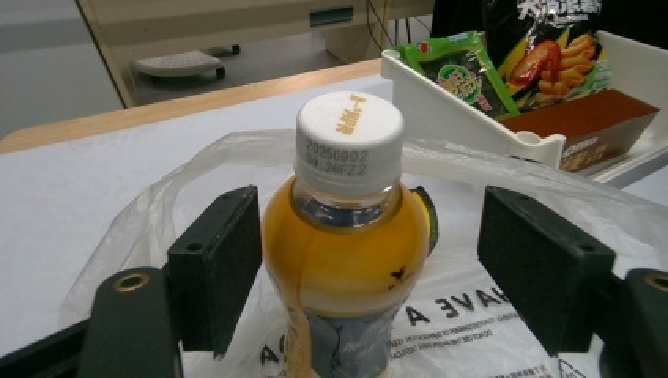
What depth would a depth sensor at the camera report for the spot at pixel x=48, y=232? (in meters) Just the number.
=> 0.276
how far away is the spot at pixel x=167, y=40 from the camera in this shot
(in meters) Just the number.
=> 1.263
How far apart, point to point, are the spot at pixel x=285, y=356 and the white screw cap @ x=350, y=144? (in meters) Just the number.
=> 0.145
What's the camera-distance offset of the spot at pixel x=24, y=139 beyond the spot at pixel x=552, y=298? (in meters) Just the number.
=> 0.329
Measure how far the spot at pixel x=24, y=139 and the spot at pixel x=191, y=255 are from each other. (in meters) Just the number.
=> 0.478
Has the spot at pixel x=191, y=255 got more than 0.05 m of space between it and the camera?
=> Yes.
